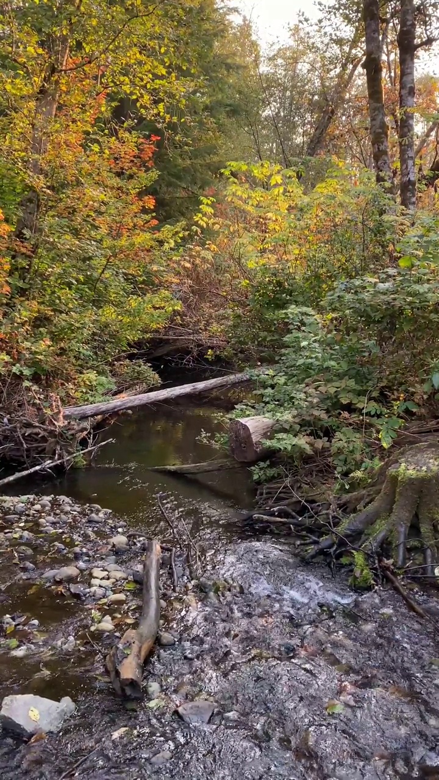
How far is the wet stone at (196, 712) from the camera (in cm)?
284.2
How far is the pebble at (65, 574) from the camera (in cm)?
437.5
